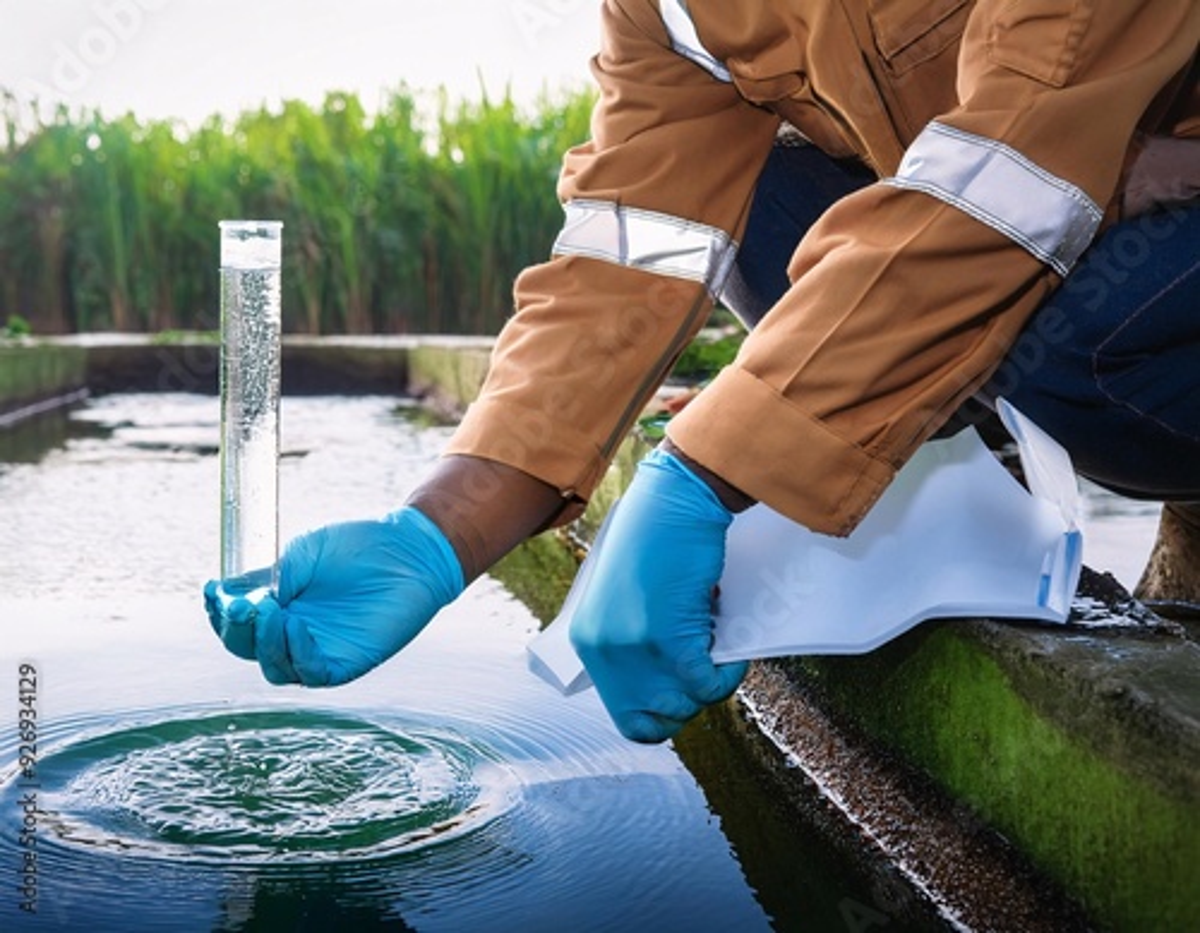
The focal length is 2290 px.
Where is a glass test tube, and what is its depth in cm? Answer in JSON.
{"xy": [248, 394], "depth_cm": 112.1}
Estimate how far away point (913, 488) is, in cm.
121.7
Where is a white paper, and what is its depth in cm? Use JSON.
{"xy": [891, 560], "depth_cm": 120.7}
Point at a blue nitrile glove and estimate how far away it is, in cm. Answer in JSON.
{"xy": [656, 603], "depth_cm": 113.8}
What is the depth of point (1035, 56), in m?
1.089
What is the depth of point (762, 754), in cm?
136.7
